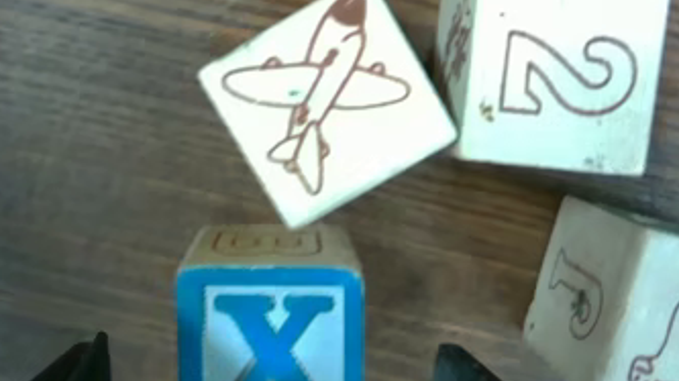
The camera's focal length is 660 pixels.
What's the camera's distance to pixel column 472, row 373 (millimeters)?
85 mm
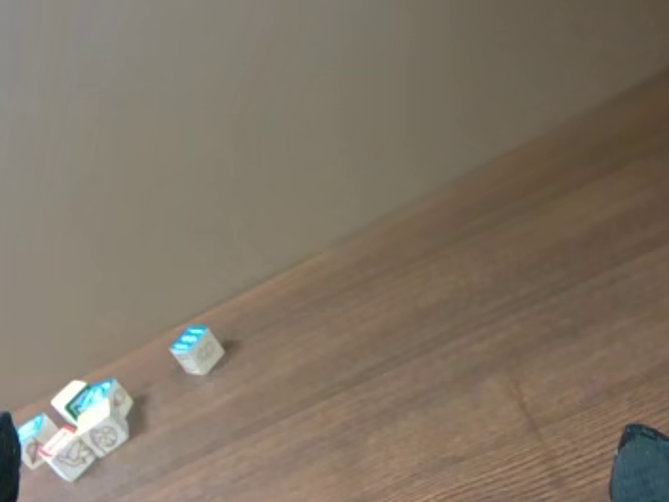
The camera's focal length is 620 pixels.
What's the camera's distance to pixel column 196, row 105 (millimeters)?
574 mm
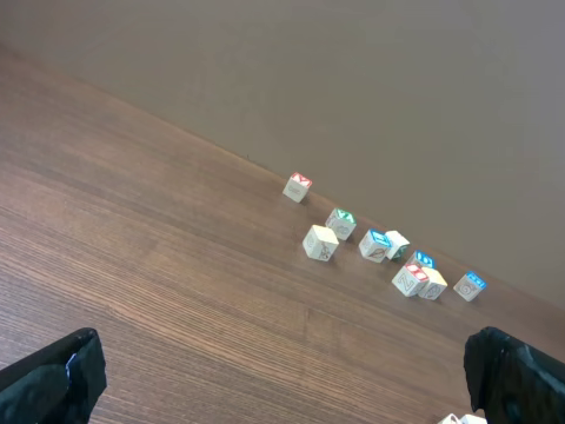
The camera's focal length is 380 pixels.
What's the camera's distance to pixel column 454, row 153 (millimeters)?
589 mm
